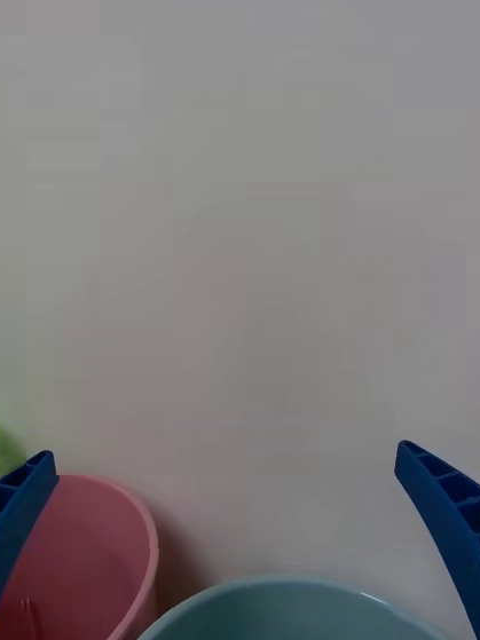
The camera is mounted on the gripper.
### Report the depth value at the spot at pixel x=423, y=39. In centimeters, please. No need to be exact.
17 cm

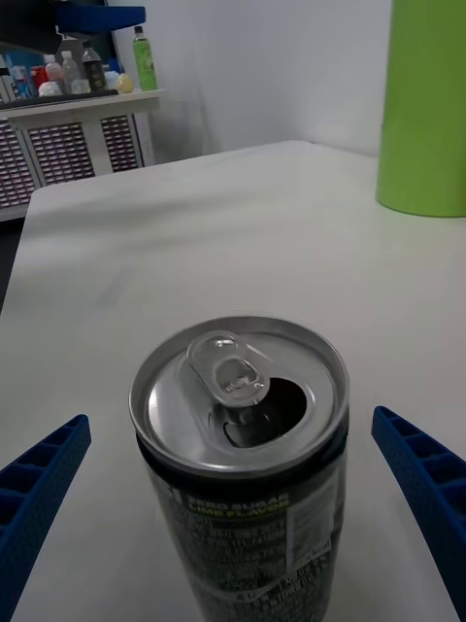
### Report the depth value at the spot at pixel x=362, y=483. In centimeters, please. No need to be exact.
17 cm

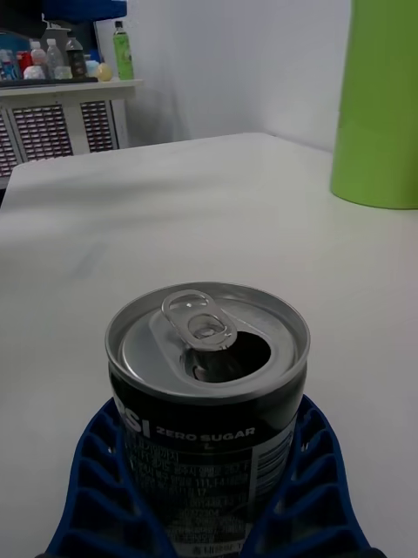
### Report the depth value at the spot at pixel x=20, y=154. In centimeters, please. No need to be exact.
230 cm

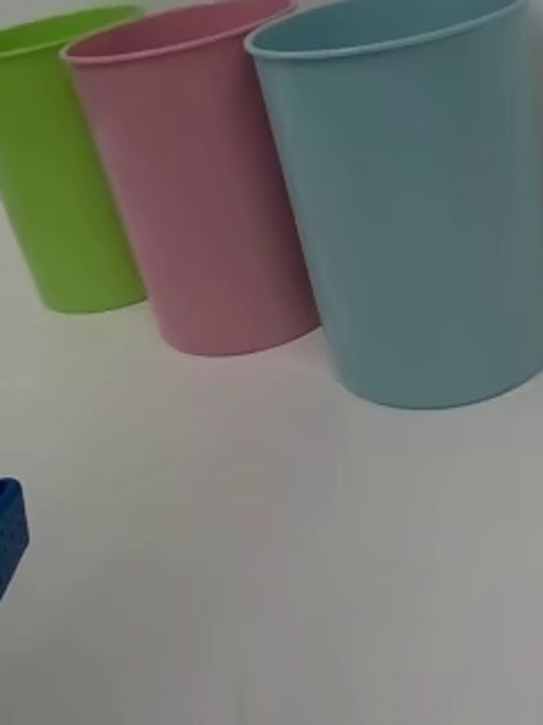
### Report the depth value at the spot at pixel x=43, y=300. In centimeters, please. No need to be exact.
78 cm

